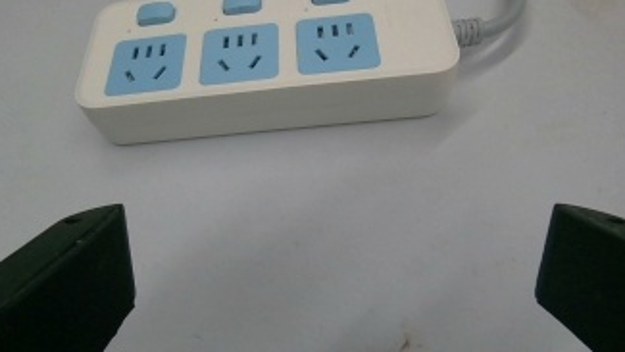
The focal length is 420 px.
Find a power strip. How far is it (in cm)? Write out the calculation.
Location: (272, 64)
Edge pixels: (81, 75), (455, 39)
Size in pixels = √((455 − 81)² + (75 − 39)²) = 376 px
True size ≈ 16.2 cm
Distance = focal length × true size / size in pixels = 420 × 16.2 / 376 = 18.1 cm
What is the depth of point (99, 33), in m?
0.20
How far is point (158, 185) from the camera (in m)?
0.19
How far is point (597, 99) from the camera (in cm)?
18.8
